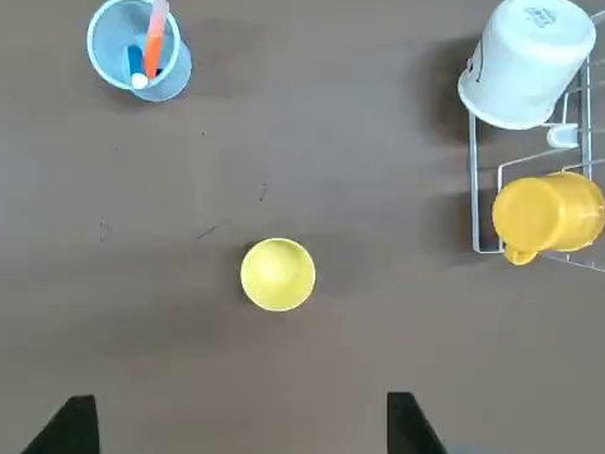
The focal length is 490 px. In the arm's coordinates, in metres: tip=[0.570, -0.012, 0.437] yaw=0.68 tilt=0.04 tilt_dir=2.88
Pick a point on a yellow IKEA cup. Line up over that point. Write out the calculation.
Yellow IKEA cup: pixel (277, 272)
Going straight down, the gripper lands at: (276, 244)
Gap right in the picture ≈ 0.001 m
Gap up in the picture ≈ -0.033 m
Picture right, in the arm's axes = (cos(yaw), sin(yaw)) = (cos(0.68), sin(0.68)) = (0.778, 0.629)
Picture up, in the arm's axes = (-sin(yaw), cos(yaw)) = (-0.629, 0.778)
Move = gap right * picture right + gap up * picture up = 0.001 * (0.778, 0.629) + (-0.033) * (-0.629, 0.778) = (0.022, -0.025) m
Target = tip + move = (0.570, -0.012) + (0.022, -0.025) = (0.592, -0.037) m
Length of the move = sqrt(0.022^2 + (-0.025)^2) = 0.033 m
Lined up already (within 0.02 m)? 0.033 >= 0.02, so no
